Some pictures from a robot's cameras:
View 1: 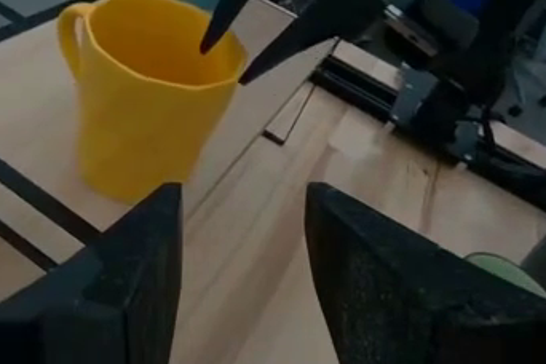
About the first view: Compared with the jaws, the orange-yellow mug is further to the left in the image.
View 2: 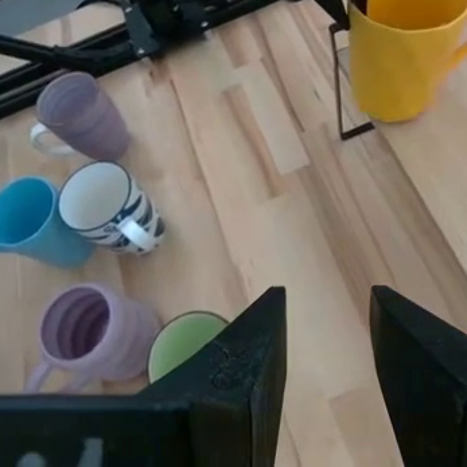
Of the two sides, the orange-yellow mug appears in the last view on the right.
